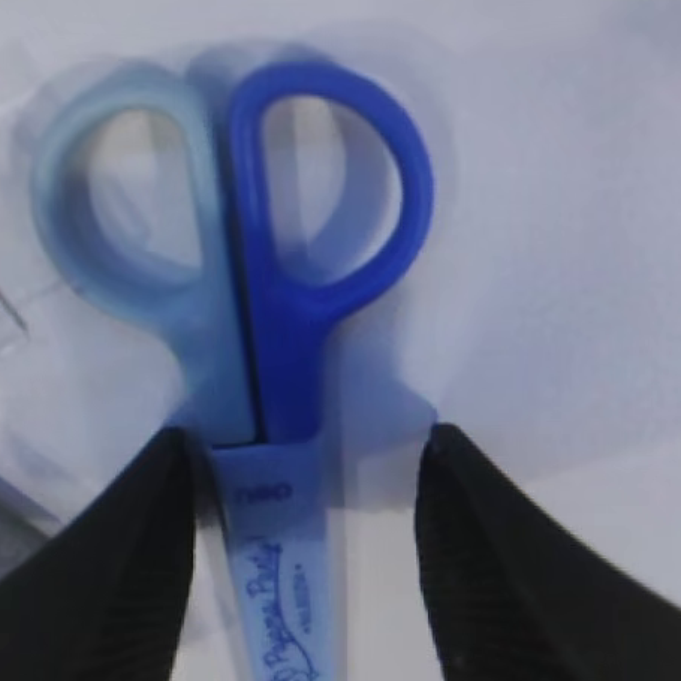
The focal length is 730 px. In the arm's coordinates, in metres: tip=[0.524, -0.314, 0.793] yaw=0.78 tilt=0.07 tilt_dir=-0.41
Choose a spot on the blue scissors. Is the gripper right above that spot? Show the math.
Blue scissors: at (262, 337)
Going straight down, the gripper lands at: (302, 447)
Gap right in the picture ~ -0.006 m
Gap up in the picture ~ 0.025 m
Picture right, in the arm's axes = (cos(yaw), sin(yaw)) = (cos(0.78), sin(0.78)) = (0.711, 0.703)
Picture up, in the arm's axes = (-sin(yaw), cos(yaw)) = (-0.703, 0.711)
Move = gap right * picture right + gap up * picture up = -0.006 * (0.711, 0.703) + 0.025 * (-0.703, 0.711) = (-0.022, 0.014) m
Target = tip + move = (0.524, -0.314) + (-0.022, 0.014) = (0.502, -0.300) m
Distance to move = sqrt((-0.022)**2 + 0.014**2) = 0.026 m
Lined up (within 0.02 m)? 0.026 >= 0.02, so no
